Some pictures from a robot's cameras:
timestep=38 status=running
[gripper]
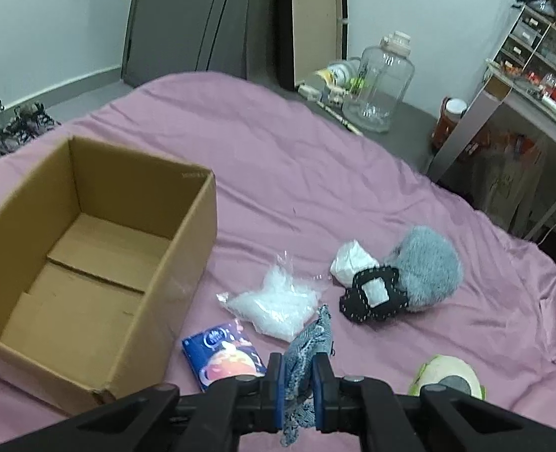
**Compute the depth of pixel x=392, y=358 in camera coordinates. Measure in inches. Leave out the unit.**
12.5

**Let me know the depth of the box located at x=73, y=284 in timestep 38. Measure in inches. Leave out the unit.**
11.6

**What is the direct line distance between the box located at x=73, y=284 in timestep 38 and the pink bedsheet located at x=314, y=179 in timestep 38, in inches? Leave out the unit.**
13.1

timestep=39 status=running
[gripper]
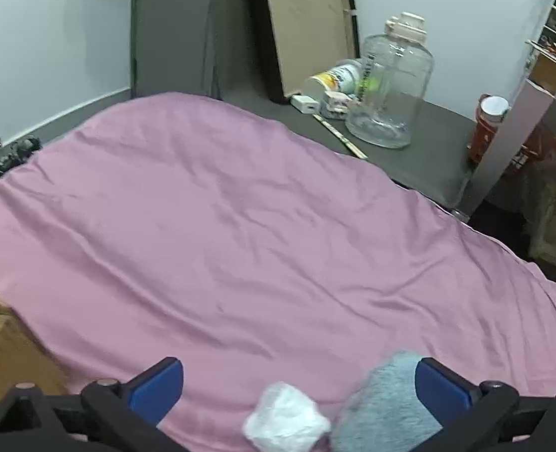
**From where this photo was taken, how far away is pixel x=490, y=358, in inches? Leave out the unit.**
10.3

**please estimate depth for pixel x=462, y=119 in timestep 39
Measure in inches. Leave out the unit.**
29.5

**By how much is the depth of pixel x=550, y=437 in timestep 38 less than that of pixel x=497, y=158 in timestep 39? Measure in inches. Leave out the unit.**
16.6

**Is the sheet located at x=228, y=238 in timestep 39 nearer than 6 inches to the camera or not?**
No.

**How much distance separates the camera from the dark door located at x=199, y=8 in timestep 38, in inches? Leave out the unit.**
47.5

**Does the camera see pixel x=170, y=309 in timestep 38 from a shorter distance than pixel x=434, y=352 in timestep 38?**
Yes.

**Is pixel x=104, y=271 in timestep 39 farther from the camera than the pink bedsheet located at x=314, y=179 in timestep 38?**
No.

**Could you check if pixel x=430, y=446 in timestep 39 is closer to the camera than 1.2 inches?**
No.

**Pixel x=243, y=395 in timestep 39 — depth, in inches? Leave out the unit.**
9.0

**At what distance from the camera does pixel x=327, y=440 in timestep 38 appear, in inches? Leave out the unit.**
9.5

